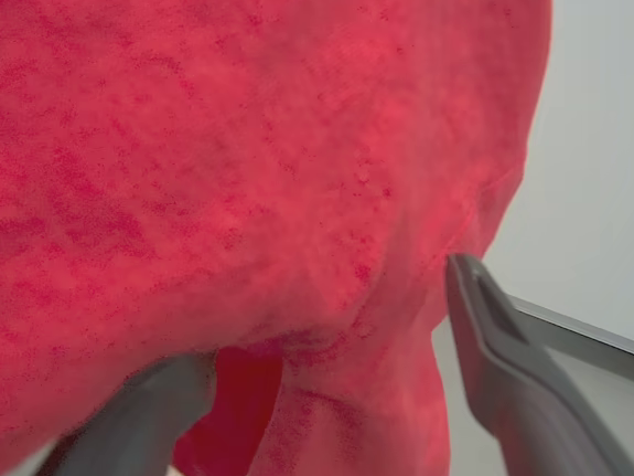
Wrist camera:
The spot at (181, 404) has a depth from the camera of 3 in.
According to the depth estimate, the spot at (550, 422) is 3 in from the camera.
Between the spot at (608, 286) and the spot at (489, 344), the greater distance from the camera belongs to the spot at (608, 286).
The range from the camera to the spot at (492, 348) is 3 in.
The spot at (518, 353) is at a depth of 3 in.
